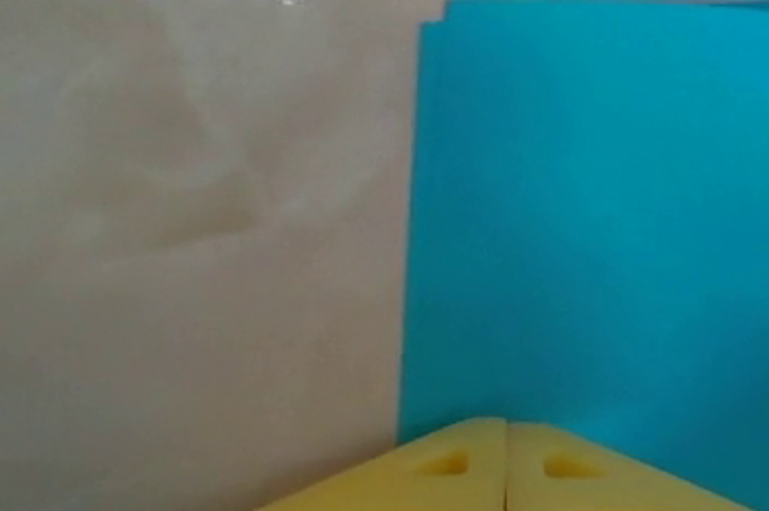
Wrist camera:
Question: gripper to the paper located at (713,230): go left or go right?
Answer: Right for the paper located at (713,230).

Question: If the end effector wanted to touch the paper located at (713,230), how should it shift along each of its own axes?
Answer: Move the gripper 2.1 cm to the right, 2.5 cm up and 0.8 cm forward.

